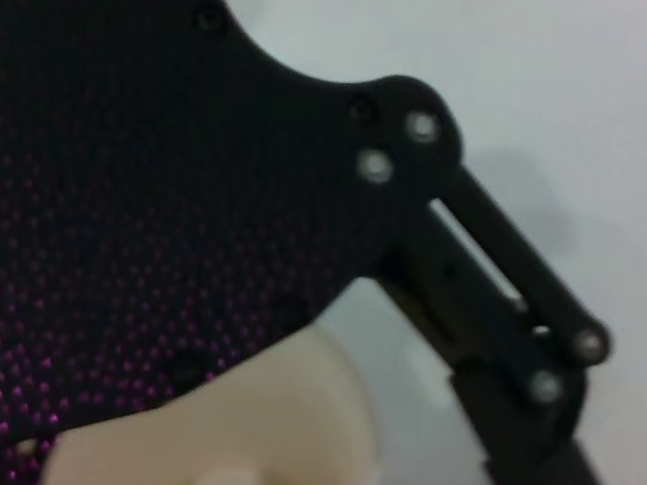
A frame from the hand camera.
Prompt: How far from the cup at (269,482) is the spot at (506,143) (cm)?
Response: 16.1 centimeters.

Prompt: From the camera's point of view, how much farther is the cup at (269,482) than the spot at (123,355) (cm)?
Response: 12.8 centimeters.

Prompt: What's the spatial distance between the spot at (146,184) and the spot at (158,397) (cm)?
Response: 2.8 centimeters.

